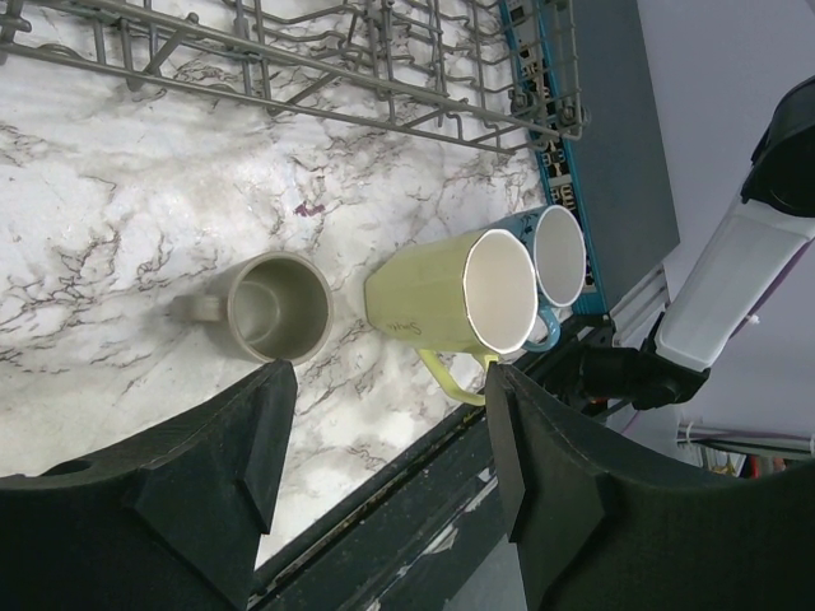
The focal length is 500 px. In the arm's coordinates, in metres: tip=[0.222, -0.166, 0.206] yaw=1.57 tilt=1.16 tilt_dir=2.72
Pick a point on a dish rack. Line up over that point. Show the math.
Dish rack: pixel (442, 70)
Where the gripper would land: (169, 371)
Gap right in the image ≈ 0.221 m
Gap up in the image ≈ 0.277 m
Image right, in the arm's axes = (cos(yaw), sin(yaw)) = (cos(1.57), sin(1.57)) = (0.001, 1.000)
Image up, in the arm's axes = (-sin(yaw), cos(yaw)) = (-1.000, 0.001)
Move = gap right · image right + gap up · image up = 0.221 · (0.001, 1.000) + 0.277 · (-1.000, 0.001) = (-0.277, 0.221) m
New position = tip + move = (0.222, -0.166) + (-0.277, 0.221) = (-0.055, 0.055) m
Length of the move = √((-0.277)² + 0.221²) = 0.354 m
Lined up already (within 0.02 m)? 0.354 ≥ 0.02, so no
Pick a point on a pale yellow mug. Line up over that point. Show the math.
Pale yellow mug: pixel (460, 293)
Where the gripper would land: (169, 371)
Gap right in the image ≈ 0.131 m
Gap up in the image ≈ 0.047 m
Image right, in the arm's axes = (cos(yaw), sin(yaw)) = (cos(1.57), sin(1.57)) = (0.001, 1.000)
Image up, in the arm's axes = (-sin(yaw), cos(yaw)) = (-1.000, 0.001)
Move = gap right · image right + gap up · image up = 0.131 · (0.001, 1.000) + 0.047 · (-1.000, 0.001) = (-0.047, 0.131) m
New position = tip + move = (0.222, -0.166) + (-0.047, 0.131) = (0.175, -0.035) m
Length of the move = √((-0.047)² + 0.131²) = 0.139 m
Lined up already (within 0.02 m)? 0.139 ≥ 0.02, so no
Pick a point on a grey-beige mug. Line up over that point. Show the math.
Grey-beige mug: pixel (268, 308)
Where the gripper would land: (169, 371)
Gap right in the image ≈ 0.056 m
Gap up in the image ≈ 0.041 m
Image right, in the arm's axes = (cos(yaw), sin(yaw)) = (cos(1.57), sin(1.57)) = (0.001, 1.000)
Image up, in the arm's axes = (-sin(yaw), cos(yaw)) = (-1.000, 0.001)
Move = gap right · image right + gap up · image up = 0.056 · (0.001, 1.000) + 0.041 · (-1.000, 0.001) = (-0.041, 0.056) m
New position = tip + move = (0.222, -0.166) + (-0.041, 0.056) = (0.181, -0.110) m
Length of the move = √((-0.041)² + 0.056²) = 0.069 m
Lined up already (within 0.02 m)? 0.069 ≥ 0.02, so no
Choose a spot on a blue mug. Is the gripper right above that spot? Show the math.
Blue mug: pixel (550, 234)
Where the gripper would land: (169, 371)
Gap right in the image ≈ 0.272 m
Gap up in the image ≈ 0.115 m
Image right, in the arm's axes = (cos(yaw), sin(yaw)) = (cos(1.57), sin(1.57)) = (0.001, 1.000)
Image up, in the arm's axes = (-sin(yaw), cos(yaw)) = (-1.000, 0.001)
Move = gap right · image right + gap up · image up = 0.272 · (0.001, 1.000) + 0.115 · (-1.000, 0.001) = (-0.115, 0.272) m
New position = tip + move = (0.222, -0.166) + (-0.115, 0.272) = (0.107, 0.106) m
Length of the move = √((-0.115)² + 0.272²) = 0.295 m
Lined up (within 0.02 m)? 0.295 ≥ 0.02, so no
